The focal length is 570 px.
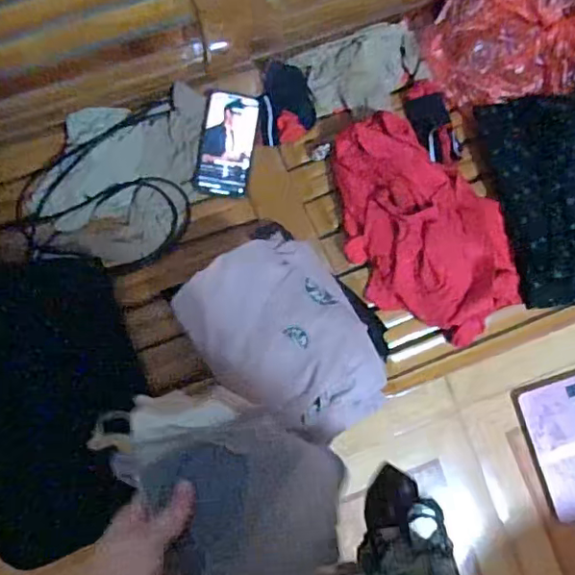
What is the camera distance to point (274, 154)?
0.850m

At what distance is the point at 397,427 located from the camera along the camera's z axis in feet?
3.469

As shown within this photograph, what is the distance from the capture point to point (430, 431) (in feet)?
3.492

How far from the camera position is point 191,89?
824 mm

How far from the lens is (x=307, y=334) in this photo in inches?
26.93

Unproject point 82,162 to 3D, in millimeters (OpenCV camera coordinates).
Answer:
(-286, -174, 794)

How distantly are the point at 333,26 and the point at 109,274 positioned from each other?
47.4 centimetres

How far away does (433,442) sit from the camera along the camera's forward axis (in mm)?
1061

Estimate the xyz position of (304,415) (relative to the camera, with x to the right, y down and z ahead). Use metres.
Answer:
(0.020, 0.154, 0.682)

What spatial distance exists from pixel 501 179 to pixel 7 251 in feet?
2.290

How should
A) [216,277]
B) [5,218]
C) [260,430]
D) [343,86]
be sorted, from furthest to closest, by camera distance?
[343,86]
[5,218]
[216,277]
[260,430]

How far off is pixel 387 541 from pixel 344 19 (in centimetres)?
68.4

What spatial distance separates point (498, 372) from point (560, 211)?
396 mm

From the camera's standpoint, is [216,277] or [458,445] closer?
[216,277]

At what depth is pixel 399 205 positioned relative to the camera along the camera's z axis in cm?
76.8

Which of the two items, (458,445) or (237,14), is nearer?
(237,14)

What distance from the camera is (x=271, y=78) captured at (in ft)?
2.770

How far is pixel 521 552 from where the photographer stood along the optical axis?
3.422ft

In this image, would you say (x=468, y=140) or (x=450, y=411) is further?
(x=450, y=411)

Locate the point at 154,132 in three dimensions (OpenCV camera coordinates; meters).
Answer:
(-0.192, -0.224, 0.820)

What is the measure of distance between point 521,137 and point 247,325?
48.2cm

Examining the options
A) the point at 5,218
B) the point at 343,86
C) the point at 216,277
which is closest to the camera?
the point at 216,277

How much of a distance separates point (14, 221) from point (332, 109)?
482mm
